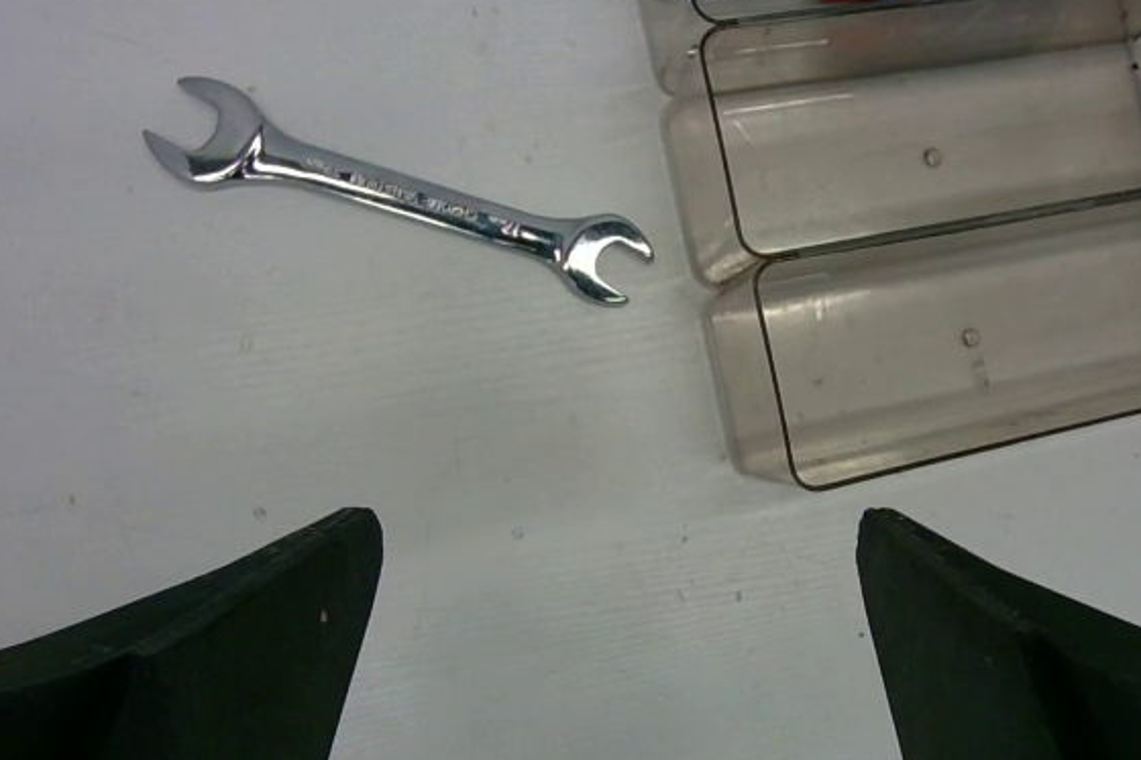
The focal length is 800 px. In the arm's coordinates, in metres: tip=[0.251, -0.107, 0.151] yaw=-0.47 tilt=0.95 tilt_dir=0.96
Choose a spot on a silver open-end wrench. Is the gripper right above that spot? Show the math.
Silver open-end wrench: at (249, 149)
Going straight down, the gripper lands at: (555, 500)
Gap right in the picture ≈ -0.110 m
Gap up in the picture ≈ 0.127 m
Picture right, in the arm's axes = (cos(yaw), sin(yaw)) = (cos(-0.47), sin(-0.47)) = (0.892, -0.453)
Picture up, in the arm's axes = (-sin(yaw), cos(yaw)) = (0.453, 0.892)
Move = gap right · picture right + gap up · picture up = -0.110 · (0.892, -0.453) + 0.127 · (0.453, 0.892) = (-0.041, 0.163) m
Target = tip + move = (0.251, -0.107) + (-0.041, 0.163) = (0.210, 0.056) m
Length of the move = √((-0.041)² + 0.163²) = 0.168 m
Lined up (within 0.02 m)? 0.168 ≥ 0.02, so no
